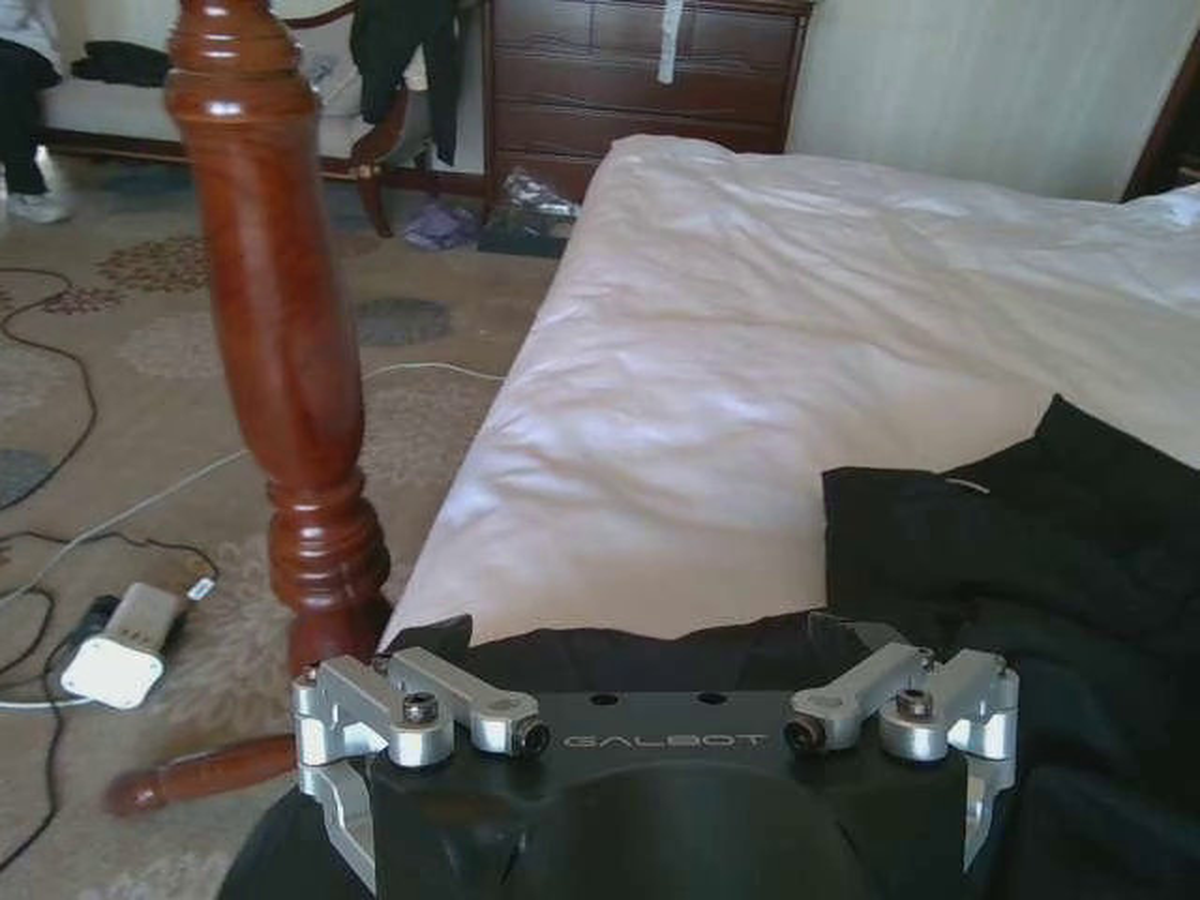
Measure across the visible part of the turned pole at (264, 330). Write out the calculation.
Actual size ≈ 9.1 cm
Endpoints: (218, 341), (348, 312)
Size in the image = √((348 − 218)² + (341 − 312)²) = 133 px
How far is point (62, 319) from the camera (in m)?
2.033
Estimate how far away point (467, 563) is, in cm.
42.1
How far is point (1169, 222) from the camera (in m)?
1.416
